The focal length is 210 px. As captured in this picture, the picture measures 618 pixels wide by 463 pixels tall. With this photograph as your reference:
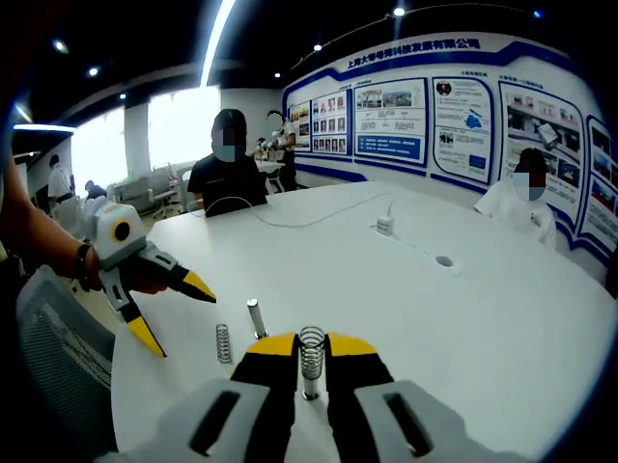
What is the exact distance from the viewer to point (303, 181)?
437.0 cm

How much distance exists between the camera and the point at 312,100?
3236 mm

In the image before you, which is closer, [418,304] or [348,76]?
[418,304]

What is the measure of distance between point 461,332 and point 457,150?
2.066m

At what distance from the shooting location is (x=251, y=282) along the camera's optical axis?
0.319 meters

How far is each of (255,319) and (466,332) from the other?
276mm

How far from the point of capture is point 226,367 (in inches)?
6.92

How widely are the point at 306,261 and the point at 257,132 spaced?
15.852 ft

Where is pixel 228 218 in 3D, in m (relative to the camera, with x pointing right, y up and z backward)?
(-0.263, 0.062, -0.598)

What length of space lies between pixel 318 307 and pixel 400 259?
0.201m

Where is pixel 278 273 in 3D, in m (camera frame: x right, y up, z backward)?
(-0.058, -0.060, -0.342)

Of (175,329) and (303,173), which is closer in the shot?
(175,329)

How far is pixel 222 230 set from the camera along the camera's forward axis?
1.699 ft

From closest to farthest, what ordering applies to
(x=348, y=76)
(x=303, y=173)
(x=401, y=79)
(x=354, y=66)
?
(x=401, y=79), (x=354, y=66), (x=348, y=76), (x=303, y=173)

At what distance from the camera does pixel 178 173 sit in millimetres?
1201

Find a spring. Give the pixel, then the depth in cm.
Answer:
(311, 352), 11.0 cm

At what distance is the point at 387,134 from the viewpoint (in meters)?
2.190

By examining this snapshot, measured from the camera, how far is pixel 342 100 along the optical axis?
262.0 centimetres
